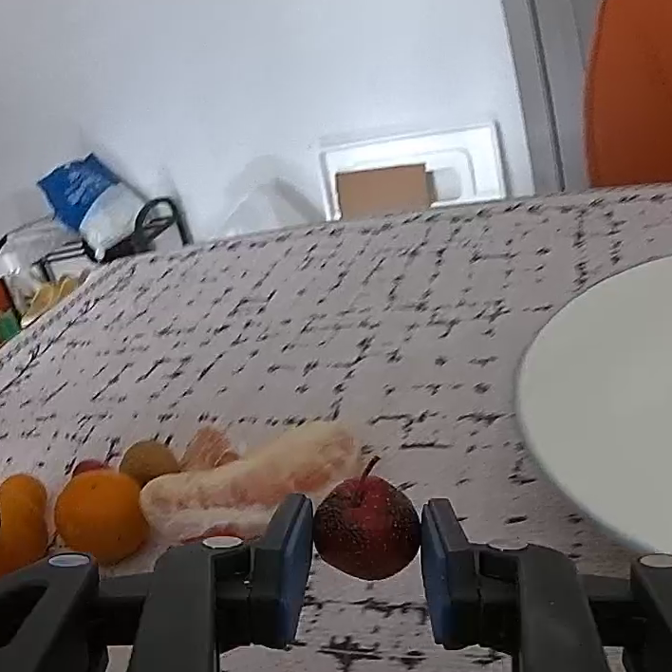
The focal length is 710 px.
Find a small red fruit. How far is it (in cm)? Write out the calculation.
Location: (364, 523)
Opposite edges: (326, 560), (407, 499)
Span in pixels = √((407 − 326)² + (560 − 499)²) = 101 px
Physical span ≈ 1.9 cm
Depth = focal length × physical span ÷ span in pixels = 710 × 1.9 ÷ 101 = 13.4 cm
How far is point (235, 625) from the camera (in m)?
0.092
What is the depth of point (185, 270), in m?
0.567
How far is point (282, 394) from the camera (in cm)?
34.1
